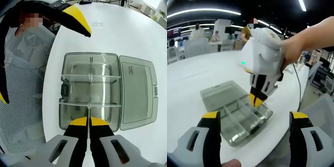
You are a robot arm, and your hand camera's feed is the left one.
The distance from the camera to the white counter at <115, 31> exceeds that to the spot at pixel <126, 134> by 7.0 cm.
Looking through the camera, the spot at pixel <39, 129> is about 17.2 cm away.
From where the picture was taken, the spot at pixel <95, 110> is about 16.5 cm away.
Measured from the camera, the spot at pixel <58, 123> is 16.9 cm away.
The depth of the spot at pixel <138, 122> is 11.6 cm.
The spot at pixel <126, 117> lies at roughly 13.4 cm from the camera.
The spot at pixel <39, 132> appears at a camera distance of 16.8 cm.
